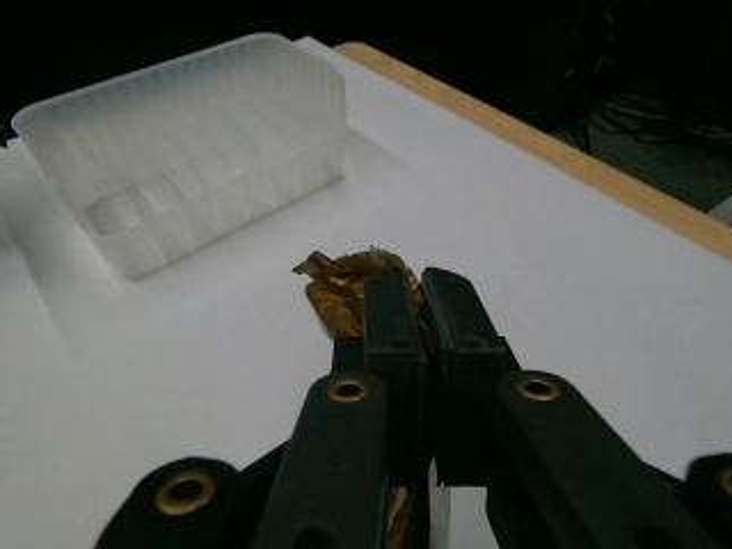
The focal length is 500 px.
From the viewpoint of this photo, point (213,241) is 407 mm away.
From the viewpoint of this photo, point (129,261) is 367 mm away.
From the viewpoint of this photo, point (396,83) is 585 mm away.
From the viewpoint of this photo, point (138,271) is 377 mm away.
From the viewpoint of this photo, point (8,392) is 318 mm away.
From the viewpoint of this photo, point (88,81) is 1203 mm away.
